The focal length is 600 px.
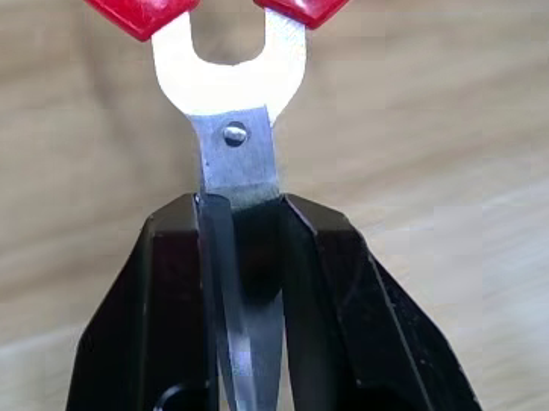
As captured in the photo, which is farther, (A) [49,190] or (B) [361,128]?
(B) [361,128]

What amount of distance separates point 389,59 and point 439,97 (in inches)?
0.99

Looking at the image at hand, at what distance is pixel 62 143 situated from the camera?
0.197 m

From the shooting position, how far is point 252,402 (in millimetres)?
100

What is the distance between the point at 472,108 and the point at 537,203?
45 millimetres

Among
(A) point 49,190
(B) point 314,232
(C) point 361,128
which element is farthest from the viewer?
(C) point 361,128

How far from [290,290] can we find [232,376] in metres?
0.020

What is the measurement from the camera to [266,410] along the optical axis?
101 millimetres

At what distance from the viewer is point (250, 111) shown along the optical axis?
97 mm

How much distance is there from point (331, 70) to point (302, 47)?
0.484ft

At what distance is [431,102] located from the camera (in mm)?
248

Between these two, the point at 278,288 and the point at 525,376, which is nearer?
the point at 278,288

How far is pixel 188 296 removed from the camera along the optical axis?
0.070m

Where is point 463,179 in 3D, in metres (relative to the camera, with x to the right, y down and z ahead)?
(0.070, -0.010, 0.236)

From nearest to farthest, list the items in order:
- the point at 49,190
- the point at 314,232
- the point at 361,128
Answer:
the point at 314,232
the point at 49,190
the point at 361,128

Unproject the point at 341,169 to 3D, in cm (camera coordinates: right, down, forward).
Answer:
(2.4, -1.3, 22.3)

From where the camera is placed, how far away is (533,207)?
239 mm

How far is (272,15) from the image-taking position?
9.7 centimetres

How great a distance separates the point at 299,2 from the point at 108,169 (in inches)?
4.77

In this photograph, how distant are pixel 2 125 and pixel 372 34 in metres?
0.154

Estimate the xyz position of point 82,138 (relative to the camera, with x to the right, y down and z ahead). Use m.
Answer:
(-0.066, -0.023, 0.199)

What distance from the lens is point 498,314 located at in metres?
0.215
